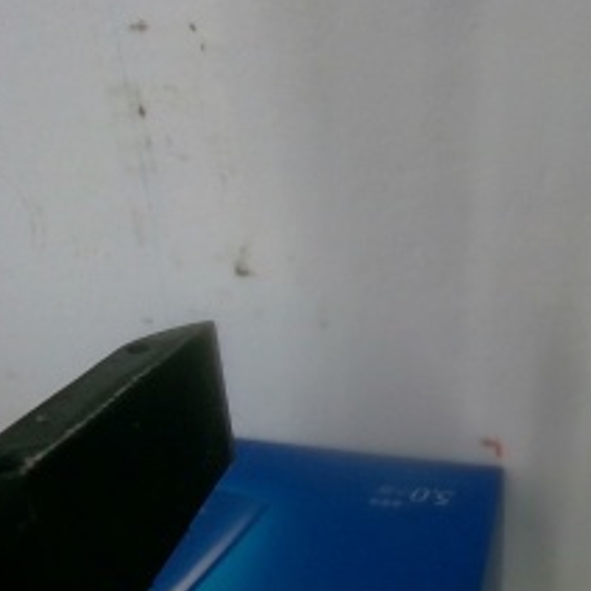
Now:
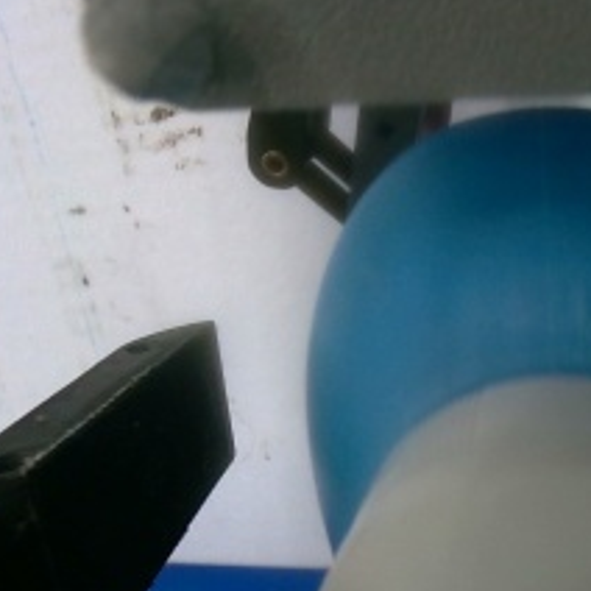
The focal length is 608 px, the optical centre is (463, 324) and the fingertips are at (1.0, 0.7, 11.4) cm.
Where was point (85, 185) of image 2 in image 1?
out of view
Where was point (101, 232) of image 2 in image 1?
[163, 54]
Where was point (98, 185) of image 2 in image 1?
out of view
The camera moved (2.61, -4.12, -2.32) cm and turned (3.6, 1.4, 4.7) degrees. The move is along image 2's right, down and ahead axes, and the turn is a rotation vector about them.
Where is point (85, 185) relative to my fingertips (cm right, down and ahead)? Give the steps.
In image 1: out of view, so can't triangulate
Estimated depth ≈ 26.1 cm
Right of the camera ≈ -16.4 cm
Down from the camera ≈ -6.0 cm
From the fingertips = (right, down, depth) - fingertips = (-16.4, -6.0, 26.1) - (1.0, 0.7, 11.4) = (-17.4, -6.7, 14.7) cm
Would closing now pinch that exact spot? no
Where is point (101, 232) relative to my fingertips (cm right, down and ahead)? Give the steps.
In image 1: (163, 54)
Lens distortion: small
With the camera's turn undone = (163, 54) rotated by (-3.6, -1.4, -4.7) degrees = (132, 121)
Disparity in y = 121 - 232 = -111 px
Pixels from centre = 121 - 324 = -203 px
Depth = (focal length · move down - pixels from centre · move ahead) / disparity = (608 · (-4.12) - (-203) · (-2.32)) / (-111) = (-2504.96 - 470.96) / (-111) = -2975.92 / (-111) = 26.8 cm
Right of the camera ≈ -16.1 cm
Down from the camera ≈ -4.1 cm
From the fingertips = (right, down, depth) - fingertips = (-16.1, -4.1, 26.8) - (1.0, 0.7, 11.4) = (-17.1, -4.8, 15.4) cm
Would closing now pinch that exact spot? no
